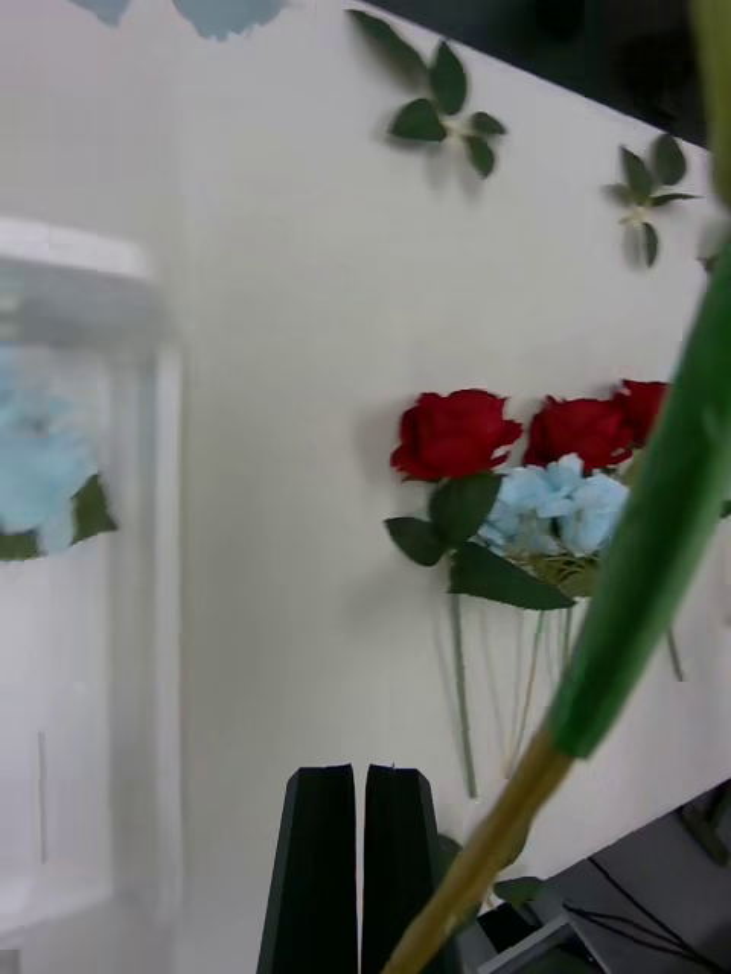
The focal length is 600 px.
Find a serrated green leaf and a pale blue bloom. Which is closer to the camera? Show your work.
Serrated green leaf: at (448, 79), depth ≈ 46.0 cm
Pale blue bloom: at (41, 464), depth ≈ 30.7 cm
Comparison: 30.7 < 46.0
Closer: pale blue bloom
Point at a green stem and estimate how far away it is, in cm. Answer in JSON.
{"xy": [456, 614], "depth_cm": 48.5}
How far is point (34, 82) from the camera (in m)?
0.321
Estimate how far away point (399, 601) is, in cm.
45.7
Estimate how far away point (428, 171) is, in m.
0.456
